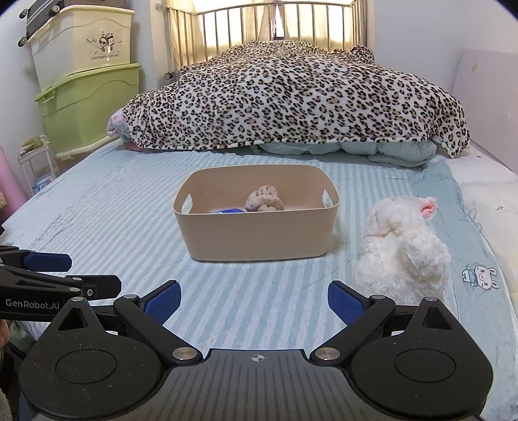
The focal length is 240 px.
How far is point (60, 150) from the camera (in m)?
1.03
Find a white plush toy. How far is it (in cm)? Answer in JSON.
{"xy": [401, 246], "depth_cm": 29.4}
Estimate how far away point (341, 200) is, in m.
0.60
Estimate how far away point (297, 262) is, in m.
0.43
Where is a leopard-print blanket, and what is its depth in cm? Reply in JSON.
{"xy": [291, 100], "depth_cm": 71.6}
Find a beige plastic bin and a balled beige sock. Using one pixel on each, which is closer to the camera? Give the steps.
Beige plastic bin: pixel (259, 233), depth ≈ 39.2 cm
Balled beige sock: pixel (264, 202), depth ≈ 50.1 cm
Compare the depths: 39.2 < 50.1
Closer to the camera: beige plastic bin
